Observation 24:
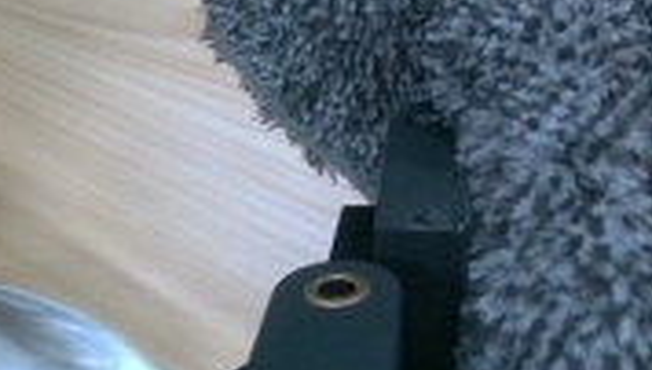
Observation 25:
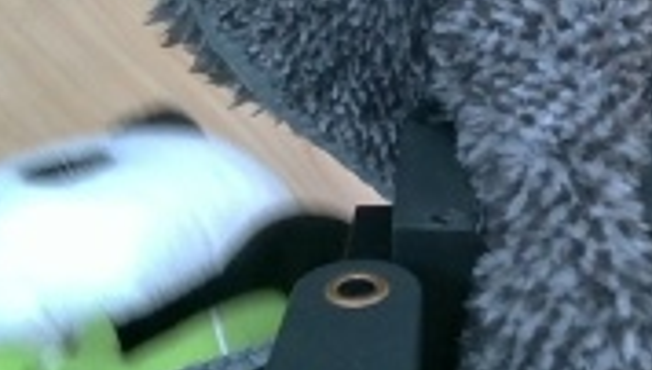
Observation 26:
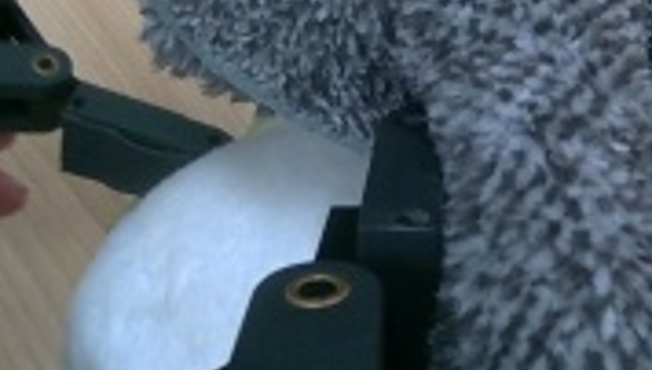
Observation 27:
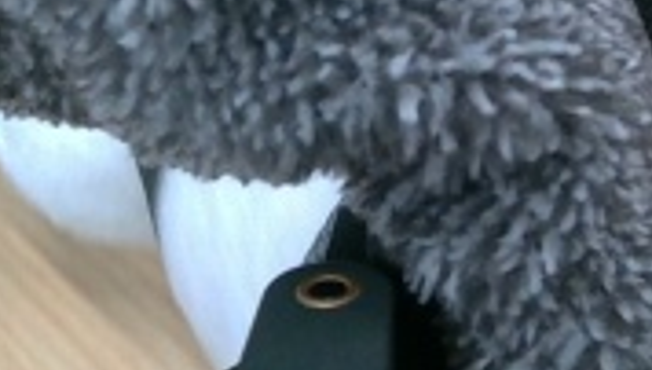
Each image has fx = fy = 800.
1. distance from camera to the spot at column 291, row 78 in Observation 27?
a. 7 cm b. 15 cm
a
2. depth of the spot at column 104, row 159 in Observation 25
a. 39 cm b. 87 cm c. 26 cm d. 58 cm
c
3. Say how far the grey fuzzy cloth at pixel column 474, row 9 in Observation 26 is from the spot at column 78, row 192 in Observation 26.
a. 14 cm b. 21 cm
b
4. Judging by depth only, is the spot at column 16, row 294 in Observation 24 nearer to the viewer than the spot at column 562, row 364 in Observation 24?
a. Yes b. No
b
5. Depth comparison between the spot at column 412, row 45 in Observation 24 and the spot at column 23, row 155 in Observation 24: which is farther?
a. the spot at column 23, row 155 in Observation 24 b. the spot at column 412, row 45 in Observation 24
a
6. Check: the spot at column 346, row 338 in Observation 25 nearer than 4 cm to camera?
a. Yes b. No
b
